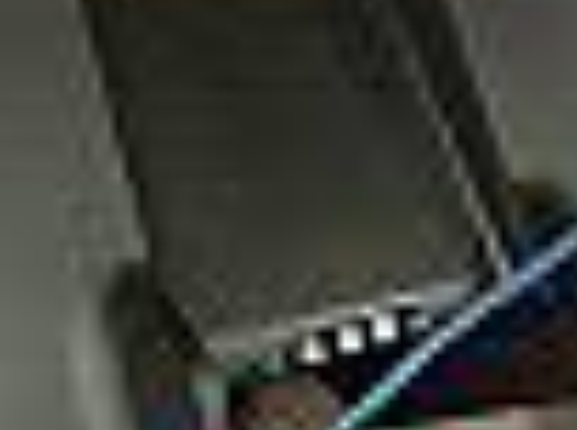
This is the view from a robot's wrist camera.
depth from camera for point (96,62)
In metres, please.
0.449 metres.
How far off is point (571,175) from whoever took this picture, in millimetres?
533 millimetres.
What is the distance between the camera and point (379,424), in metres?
0.351 metres.
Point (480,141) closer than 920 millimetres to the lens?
Yes.
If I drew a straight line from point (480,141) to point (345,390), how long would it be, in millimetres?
176 millimetres.
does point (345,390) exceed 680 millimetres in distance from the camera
No.
